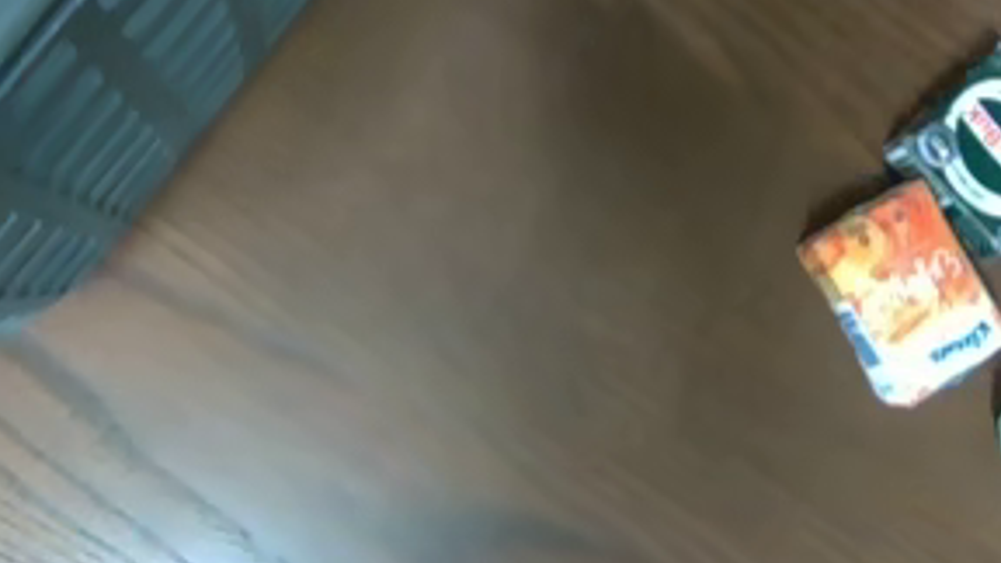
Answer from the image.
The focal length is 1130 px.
To move the snack bag near 891,265 to the centre of the picture, should it be slid right or left?
=> left
If I add a logo on one half, which half keeps it off the snack bag near 891,265, right or left?
=> left
